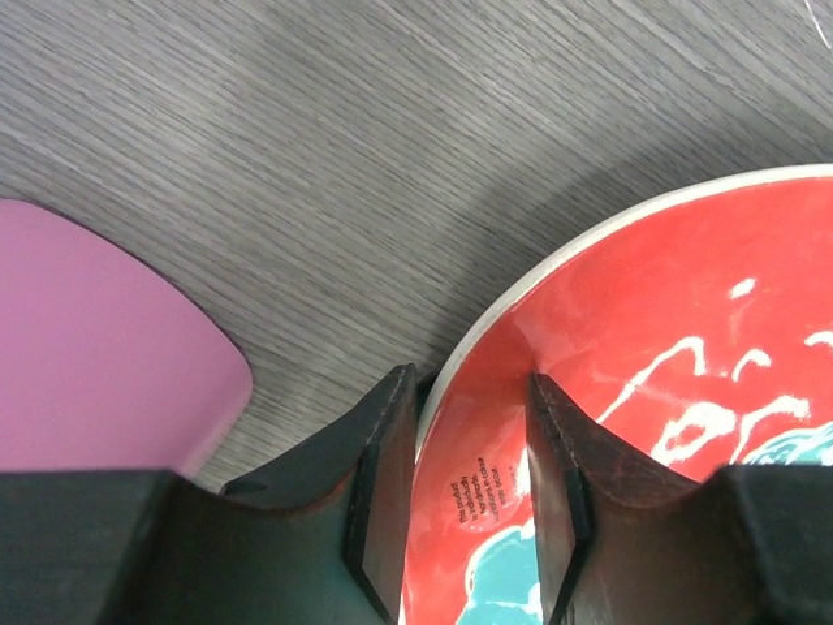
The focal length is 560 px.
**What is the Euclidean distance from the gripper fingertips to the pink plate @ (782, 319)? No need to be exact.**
~9 centimeters.

